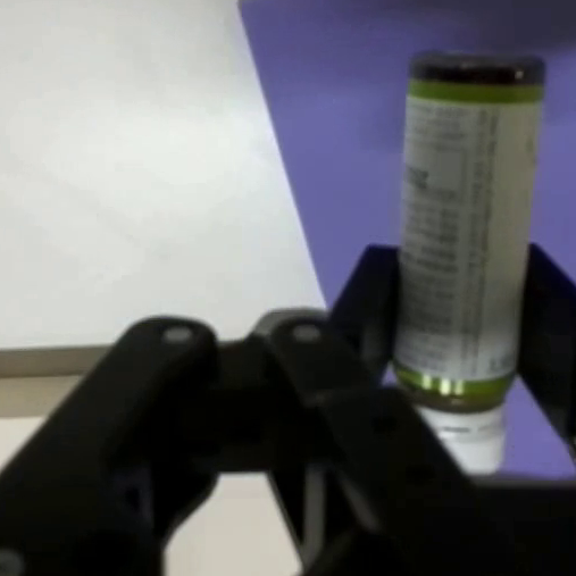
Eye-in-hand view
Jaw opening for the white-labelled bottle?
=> 2 centimeters
